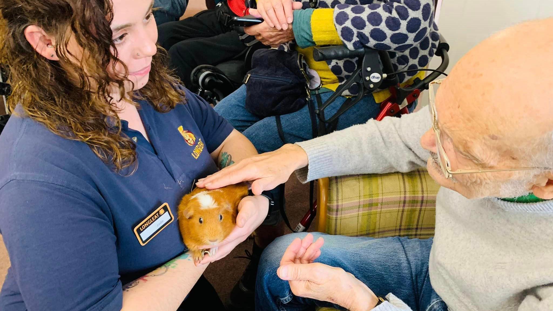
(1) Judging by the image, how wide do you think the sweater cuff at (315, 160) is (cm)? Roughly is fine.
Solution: 9
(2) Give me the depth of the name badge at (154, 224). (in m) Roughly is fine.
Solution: 0.74
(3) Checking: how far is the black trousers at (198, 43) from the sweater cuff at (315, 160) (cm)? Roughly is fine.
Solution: 89
